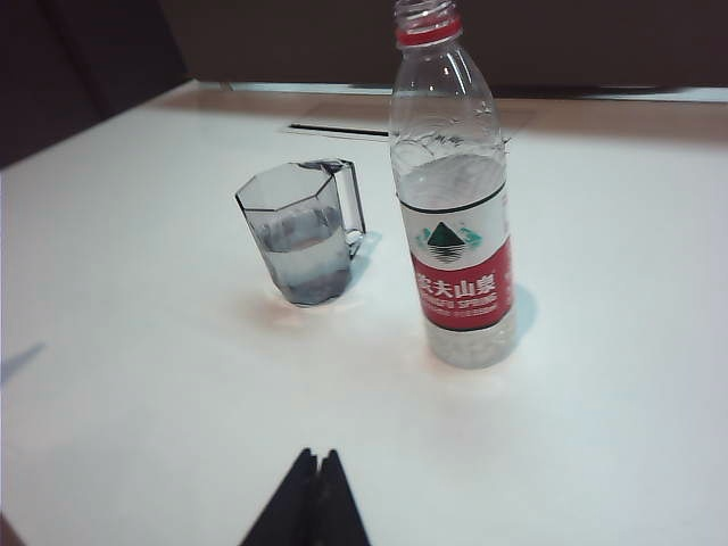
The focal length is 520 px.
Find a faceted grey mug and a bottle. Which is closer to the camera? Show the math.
Faceted grey mug: at (302, 207), depth ~ 38.3 cm
Bottle: at (446, 141), depth ~ 26.2 cm
Depths: 26.2 < 38.3
Closer to the camera: bottle
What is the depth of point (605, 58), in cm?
60.8
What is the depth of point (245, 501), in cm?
31.0
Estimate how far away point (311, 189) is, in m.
0.446
